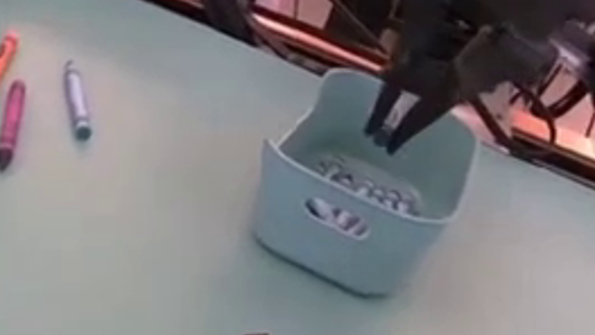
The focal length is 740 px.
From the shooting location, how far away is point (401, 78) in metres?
0.346

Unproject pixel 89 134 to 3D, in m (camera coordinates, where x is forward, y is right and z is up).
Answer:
(0.420, -0.119, 0.018)

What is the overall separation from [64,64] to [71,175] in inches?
5.01

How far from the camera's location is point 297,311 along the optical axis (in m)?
0.352

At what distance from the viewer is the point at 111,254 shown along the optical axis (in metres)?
0.343

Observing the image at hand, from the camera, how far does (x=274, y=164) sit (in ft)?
1.186

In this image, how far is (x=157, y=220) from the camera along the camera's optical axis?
376 mm

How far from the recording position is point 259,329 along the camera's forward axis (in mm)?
332

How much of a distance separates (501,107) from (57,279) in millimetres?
402

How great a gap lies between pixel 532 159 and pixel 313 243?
0.960ft

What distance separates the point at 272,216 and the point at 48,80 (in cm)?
18.6

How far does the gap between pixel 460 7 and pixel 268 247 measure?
0.494 ft

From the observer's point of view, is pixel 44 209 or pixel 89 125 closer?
pixel 44 209

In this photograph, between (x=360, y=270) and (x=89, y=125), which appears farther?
(x=89, y=125)

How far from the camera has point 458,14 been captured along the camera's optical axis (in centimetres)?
33.1

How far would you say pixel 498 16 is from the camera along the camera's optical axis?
0.989ft

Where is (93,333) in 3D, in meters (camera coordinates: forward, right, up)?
(0.298, -0.085, -0.069)

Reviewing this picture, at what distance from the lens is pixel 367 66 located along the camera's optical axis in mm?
612

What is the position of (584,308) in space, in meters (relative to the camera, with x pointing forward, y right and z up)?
(0.439, 0.172, -0.085)

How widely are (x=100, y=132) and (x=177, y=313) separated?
0.150 m
